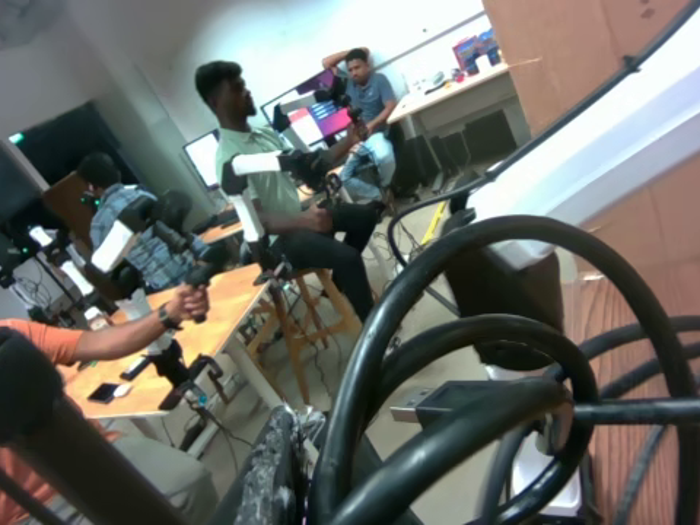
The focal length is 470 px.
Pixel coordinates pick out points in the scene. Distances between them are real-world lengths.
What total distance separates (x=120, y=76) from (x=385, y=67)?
107.14 inches

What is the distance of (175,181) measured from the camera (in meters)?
5.04

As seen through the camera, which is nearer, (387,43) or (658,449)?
(658,449)

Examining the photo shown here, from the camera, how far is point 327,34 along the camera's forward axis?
171.88 inches

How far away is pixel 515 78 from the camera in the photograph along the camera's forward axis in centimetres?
81.0

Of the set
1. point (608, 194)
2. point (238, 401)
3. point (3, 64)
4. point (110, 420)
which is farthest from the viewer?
point (3, 64)

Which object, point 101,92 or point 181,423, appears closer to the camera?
point 181,423

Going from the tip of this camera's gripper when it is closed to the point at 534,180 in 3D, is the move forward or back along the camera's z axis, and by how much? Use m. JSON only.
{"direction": "forward", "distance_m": 0.196}

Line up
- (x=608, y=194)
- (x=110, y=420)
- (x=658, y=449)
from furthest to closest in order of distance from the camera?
(x=110, y=420) → (x=658, y=449) → (x=608, y=194)

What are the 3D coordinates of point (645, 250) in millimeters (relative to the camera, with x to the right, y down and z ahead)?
(537, -23, 881)

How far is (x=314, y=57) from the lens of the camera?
4.48m

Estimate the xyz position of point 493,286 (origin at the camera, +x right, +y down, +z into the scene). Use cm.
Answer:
(9.5, 1.6, 31.8)

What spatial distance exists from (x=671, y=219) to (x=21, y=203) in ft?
16.20

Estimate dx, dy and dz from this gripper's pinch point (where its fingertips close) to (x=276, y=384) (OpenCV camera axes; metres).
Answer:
(-0.444, 0.703, 2.757)

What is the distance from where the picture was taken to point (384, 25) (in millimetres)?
4268

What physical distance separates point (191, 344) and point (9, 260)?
325.1 cm

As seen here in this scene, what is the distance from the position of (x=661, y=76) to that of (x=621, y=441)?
0.58 meters

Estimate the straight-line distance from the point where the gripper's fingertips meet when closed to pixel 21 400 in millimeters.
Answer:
117

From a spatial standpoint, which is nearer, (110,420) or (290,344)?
(110,420)

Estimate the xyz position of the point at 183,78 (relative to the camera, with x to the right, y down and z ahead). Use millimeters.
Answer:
(-1696, -1872, 4699)

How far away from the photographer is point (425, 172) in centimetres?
475.8

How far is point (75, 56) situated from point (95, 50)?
0.812 ft

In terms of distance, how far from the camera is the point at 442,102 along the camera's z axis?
4.39 m

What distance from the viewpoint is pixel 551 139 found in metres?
0.30

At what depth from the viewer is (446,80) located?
4.39 metres

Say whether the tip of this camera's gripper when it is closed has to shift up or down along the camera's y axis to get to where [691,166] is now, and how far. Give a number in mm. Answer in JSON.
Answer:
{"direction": "up", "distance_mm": 189}

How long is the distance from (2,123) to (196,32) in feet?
6.41
